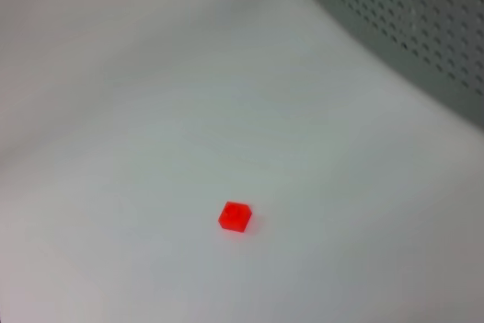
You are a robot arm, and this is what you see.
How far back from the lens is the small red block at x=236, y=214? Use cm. 35.3 cm.
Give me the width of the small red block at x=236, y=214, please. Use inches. 0.7 in.
